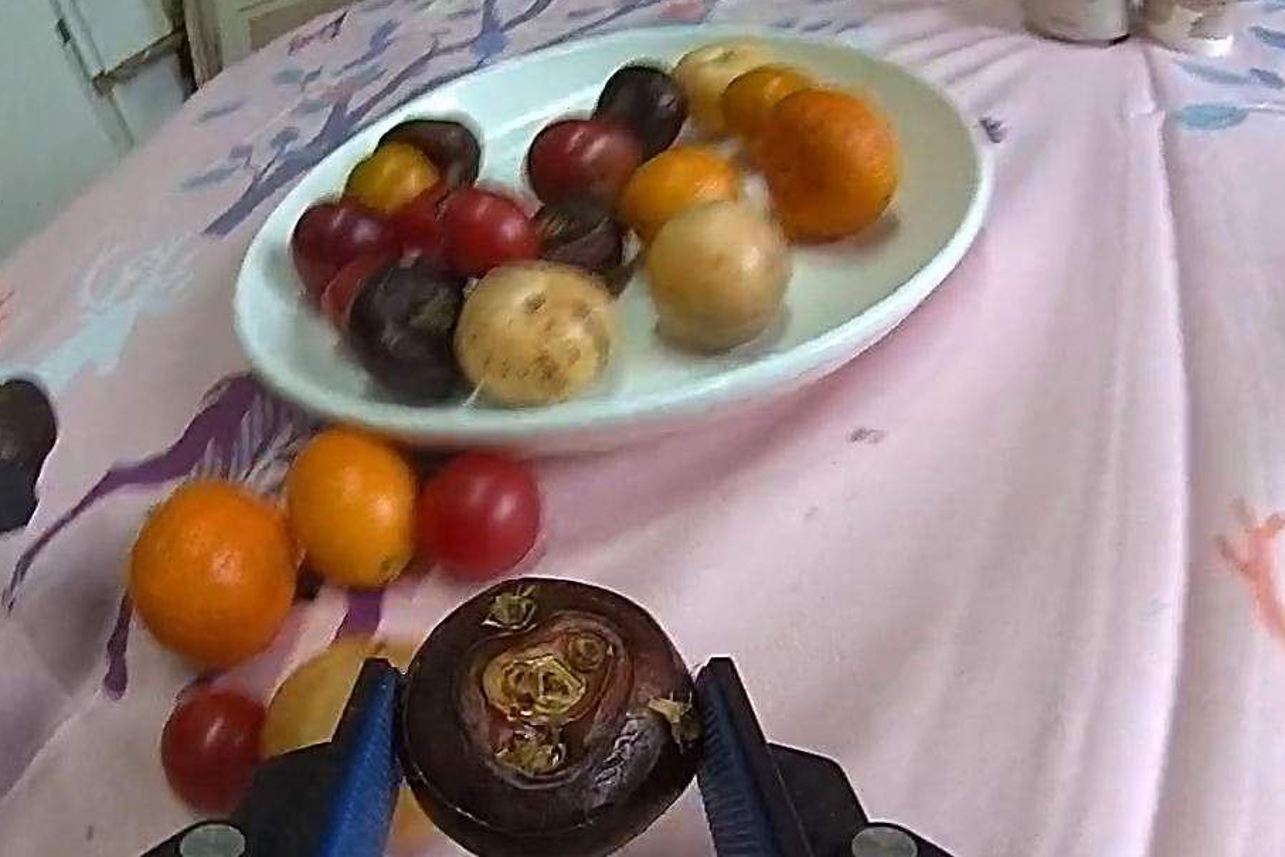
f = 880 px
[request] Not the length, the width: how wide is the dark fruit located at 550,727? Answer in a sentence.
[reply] To fit around the dark fruit located at 550,727, the fingers should spread 0.040 m.
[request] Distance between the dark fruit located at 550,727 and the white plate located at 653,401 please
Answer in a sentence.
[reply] distance from the dark fruit located at 550,727 to the white plate located at 653,401 is roughly 0.098 m
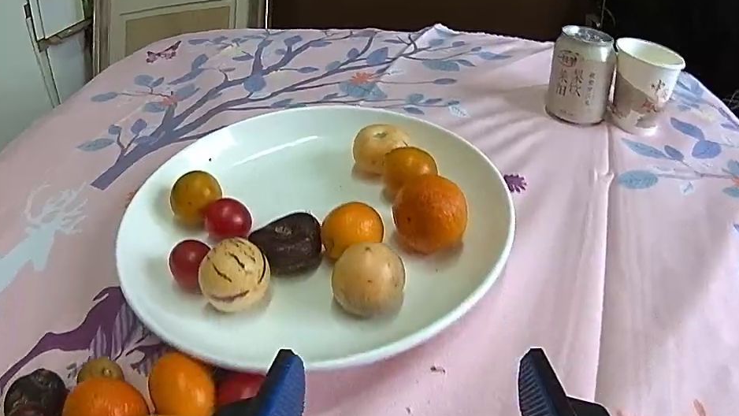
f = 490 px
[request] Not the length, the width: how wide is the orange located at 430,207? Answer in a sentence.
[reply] To fit around the orange located at 430,207, the fingers should spread 0.045 m.
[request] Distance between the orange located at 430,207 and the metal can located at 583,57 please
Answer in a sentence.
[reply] distance from the orange located at 430,207 to the metal can located at 583,57 is roughly 0.261 m
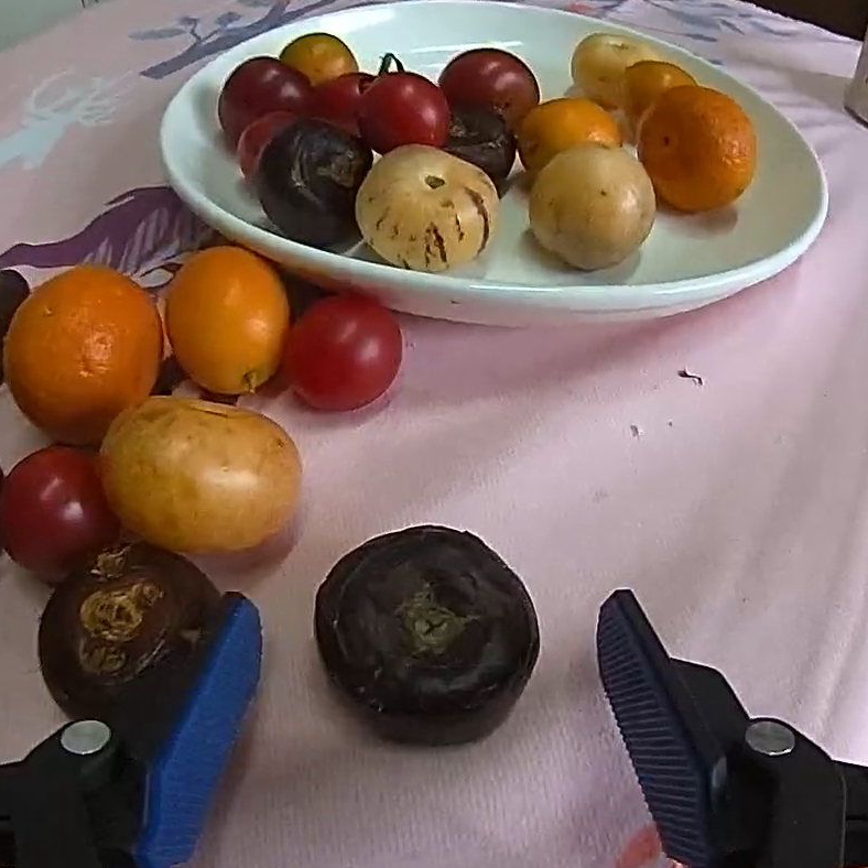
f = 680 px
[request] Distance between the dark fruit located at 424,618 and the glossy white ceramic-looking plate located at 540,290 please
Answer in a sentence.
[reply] distance from the dark fruit located at 424,618 to the glossy white ceramic-looking plate located at 540,290 is roughly 0.084 m
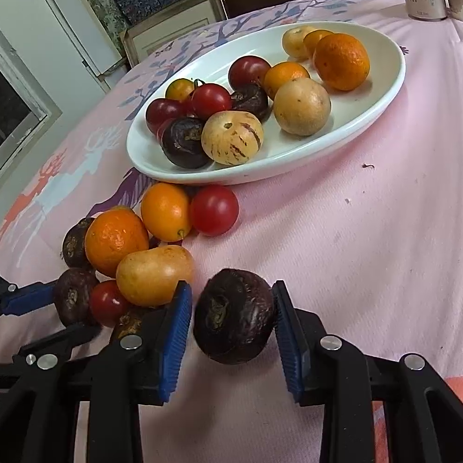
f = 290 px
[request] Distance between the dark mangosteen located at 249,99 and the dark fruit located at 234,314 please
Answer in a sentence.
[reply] distance from the dark mangosteen located at 249,99 to the dark fruit located at 234,314 is roughly 0.166 m
